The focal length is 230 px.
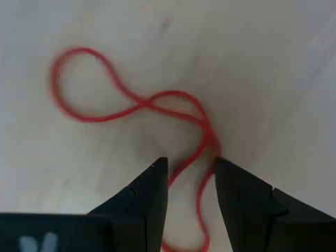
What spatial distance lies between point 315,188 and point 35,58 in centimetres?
14.3

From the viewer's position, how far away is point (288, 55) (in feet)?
0.307

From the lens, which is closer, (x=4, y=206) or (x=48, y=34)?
(x=48, y=34)

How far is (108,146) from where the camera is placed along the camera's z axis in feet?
0.356

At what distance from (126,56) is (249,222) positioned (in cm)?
7.9

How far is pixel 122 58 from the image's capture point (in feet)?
0.321

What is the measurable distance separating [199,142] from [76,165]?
0.202 feet

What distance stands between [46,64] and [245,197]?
0.098 m

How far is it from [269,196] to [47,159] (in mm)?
101

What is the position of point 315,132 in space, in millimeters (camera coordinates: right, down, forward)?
(65, 3, 101)

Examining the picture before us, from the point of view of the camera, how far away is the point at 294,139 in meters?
0.102

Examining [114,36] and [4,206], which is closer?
[114,36]

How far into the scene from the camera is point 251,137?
0.338 ft

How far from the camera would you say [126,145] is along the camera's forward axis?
108 mm

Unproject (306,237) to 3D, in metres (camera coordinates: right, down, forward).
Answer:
(0.028, 0.022, 0.045)

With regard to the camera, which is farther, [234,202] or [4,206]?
[4,206]

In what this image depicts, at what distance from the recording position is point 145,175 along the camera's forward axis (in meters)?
0.083

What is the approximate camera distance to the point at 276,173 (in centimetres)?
10.6

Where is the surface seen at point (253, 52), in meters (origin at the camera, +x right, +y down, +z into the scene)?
(0.035, -0.030, 0.094)

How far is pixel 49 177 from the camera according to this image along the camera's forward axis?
11.5 cm

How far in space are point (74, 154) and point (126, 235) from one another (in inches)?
3.11
